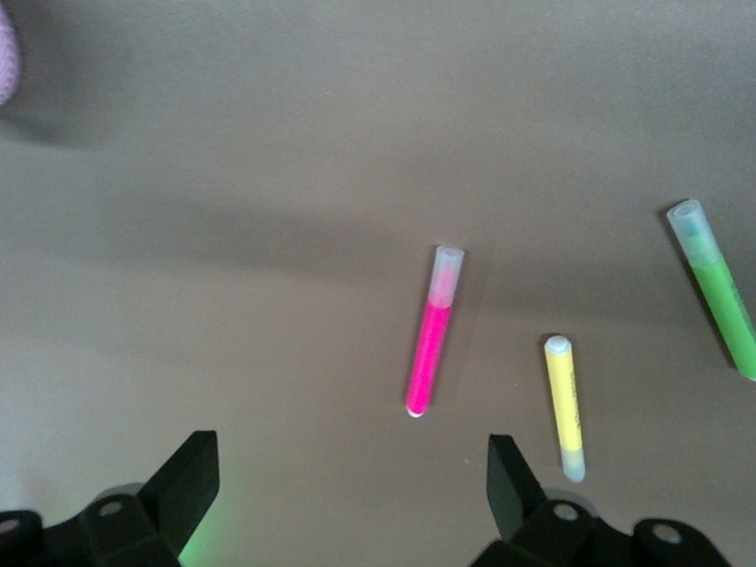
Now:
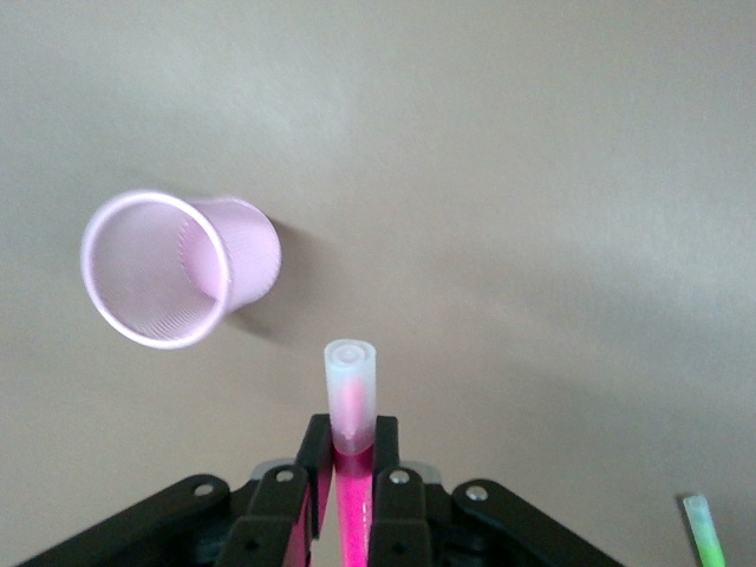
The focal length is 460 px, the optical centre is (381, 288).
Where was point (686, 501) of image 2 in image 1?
[670, 211]
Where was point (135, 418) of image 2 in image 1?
out of view
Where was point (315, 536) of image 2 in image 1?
on the gripper
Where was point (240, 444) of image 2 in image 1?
[104, 289]
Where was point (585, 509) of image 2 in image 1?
[532, 260]
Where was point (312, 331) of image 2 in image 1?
[99, 114]
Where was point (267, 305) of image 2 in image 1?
[27, 94]
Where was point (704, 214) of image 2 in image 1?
out of view
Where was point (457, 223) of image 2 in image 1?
out of view
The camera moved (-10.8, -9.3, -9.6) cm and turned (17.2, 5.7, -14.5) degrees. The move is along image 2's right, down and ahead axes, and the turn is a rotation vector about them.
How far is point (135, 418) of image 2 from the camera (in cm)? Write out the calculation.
Same point in image 1: out of view, so can't triangulate
Estimated depth ≈ 39.0 cm
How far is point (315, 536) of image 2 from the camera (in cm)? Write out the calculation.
Same point in image 1: it moves with the camera, so can't triangulate
Estimated depth ≈ 13.0 cm
